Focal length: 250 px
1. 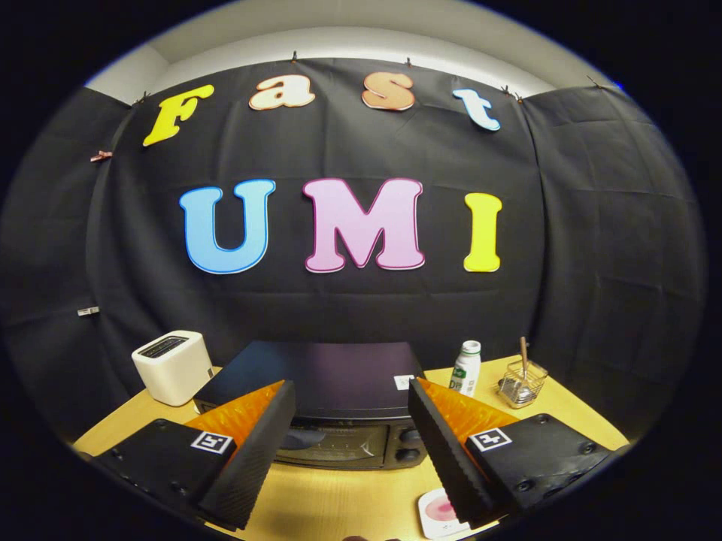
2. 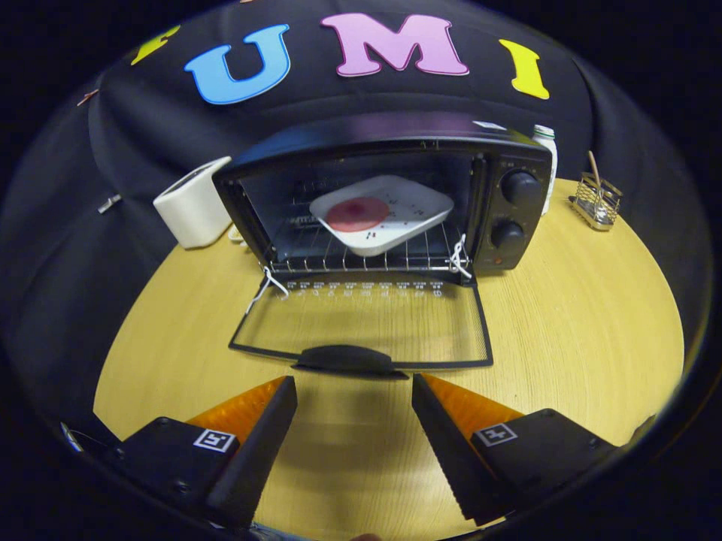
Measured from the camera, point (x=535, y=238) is 0.301 meters away.
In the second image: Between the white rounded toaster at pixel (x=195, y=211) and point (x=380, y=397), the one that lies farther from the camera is the white rounded toaster at pixel (x=195, y=211).
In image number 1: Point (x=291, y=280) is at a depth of 0.710 meters.
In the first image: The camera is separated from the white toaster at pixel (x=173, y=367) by 0.390 meters.
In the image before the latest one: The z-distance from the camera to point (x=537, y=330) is 0.857 meters.
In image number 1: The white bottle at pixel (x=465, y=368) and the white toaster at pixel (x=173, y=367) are 0.627 meters apart.
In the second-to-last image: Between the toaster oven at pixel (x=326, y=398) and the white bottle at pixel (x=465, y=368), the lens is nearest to the toaster oven.
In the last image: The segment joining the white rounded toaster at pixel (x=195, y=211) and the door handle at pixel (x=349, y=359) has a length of 0.411 meters.
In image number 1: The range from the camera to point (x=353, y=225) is 0.723 meters.
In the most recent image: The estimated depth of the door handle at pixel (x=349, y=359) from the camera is 0.214 meters.
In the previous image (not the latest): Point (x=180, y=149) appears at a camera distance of 0.604 meters.
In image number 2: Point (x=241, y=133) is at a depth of 0.513 meters.
